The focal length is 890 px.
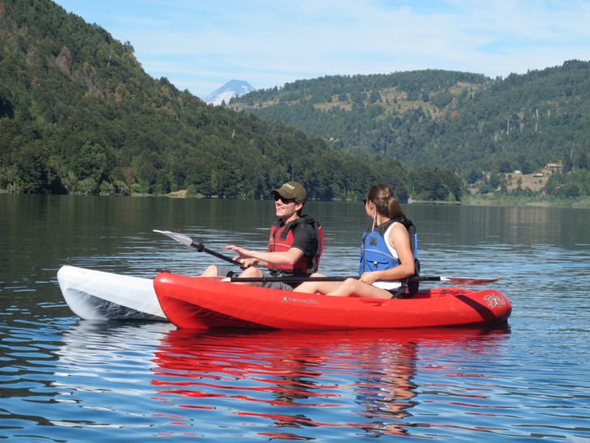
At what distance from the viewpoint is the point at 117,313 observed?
13578 millimetres

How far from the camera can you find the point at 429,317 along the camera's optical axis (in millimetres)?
13555

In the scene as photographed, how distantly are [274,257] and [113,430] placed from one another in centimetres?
467

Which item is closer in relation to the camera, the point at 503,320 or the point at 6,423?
the point at 6,423

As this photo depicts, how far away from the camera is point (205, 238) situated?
111 feet

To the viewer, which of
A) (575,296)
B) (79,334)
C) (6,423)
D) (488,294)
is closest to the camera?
(6,423)

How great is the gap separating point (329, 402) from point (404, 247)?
3.79 metres

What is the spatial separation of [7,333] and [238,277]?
3.21 m

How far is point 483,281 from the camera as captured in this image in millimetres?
15008

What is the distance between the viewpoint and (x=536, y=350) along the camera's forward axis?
474 inches

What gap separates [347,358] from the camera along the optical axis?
11.2m

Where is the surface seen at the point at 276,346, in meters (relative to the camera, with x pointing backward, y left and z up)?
(-11.83, 0.24, -1.65)

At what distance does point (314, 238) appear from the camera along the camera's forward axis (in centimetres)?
1223

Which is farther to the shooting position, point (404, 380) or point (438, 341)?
point (438, 341)

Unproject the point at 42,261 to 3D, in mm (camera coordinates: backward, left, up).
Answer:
(-22047, 6237, -991)

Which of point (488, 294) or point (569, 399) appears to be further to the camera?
point (488, 294)

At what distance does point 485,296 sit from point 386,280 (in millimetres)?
2761

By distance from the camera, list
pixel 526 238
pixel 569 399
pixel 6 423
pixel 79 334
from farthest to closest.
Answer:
pixel 526 238 > pixel 79 334 > pixel 569 399 > pixel 6 423

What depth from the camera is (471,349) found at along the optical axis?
12188 mm

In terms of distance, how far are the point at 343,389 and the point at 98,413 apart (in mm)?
2607

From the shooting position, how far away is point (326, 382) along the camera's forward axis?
9695 mm

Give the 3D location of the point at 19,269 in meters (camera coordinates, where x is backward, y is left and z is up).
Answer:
(-20.03, 6.19, -1.08)

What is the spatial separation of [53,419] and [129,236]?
25512 millimetres
